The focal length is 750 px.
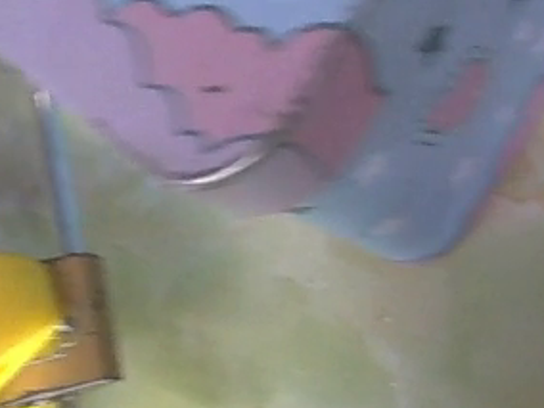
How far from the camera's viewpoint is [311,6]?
8.8 centimetres

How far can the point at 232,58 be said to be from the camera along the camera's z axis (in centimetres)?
9.3

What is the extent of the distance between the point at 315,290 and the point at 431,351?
2.9cm

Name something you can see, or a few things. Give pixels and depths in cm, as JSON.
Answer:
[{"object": "padlock", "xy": [81, 318], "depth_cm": 14.4}]

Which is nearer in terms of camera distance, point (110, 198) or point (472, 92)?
point (472, 92)

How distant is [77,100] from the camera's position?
0.106 meters

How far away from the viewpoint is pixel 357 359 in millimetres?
154

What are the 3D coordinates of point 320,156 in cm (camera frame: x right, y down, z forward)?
(0.6, -0.6, 9.6)

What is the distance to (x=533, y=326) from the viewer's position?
137mm

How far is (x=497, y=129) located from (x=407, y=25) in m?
0.047

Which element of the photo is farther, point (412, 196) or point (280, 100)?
point (412, 196)

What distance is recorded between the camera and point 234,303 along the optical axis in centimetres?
17.2

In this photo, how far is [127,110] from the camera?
10.0 centimetres

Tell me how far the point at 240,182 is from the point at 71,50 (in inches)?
1.38

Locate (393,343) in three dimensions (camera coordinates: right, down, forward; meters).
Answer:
(0.025, 0.028, 0.150)

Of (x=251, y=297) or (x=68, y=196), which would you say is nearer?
(x=251, y=297)

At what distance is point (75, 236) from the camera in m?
0.203

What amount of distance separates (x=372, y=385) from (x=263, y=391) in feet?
0.085
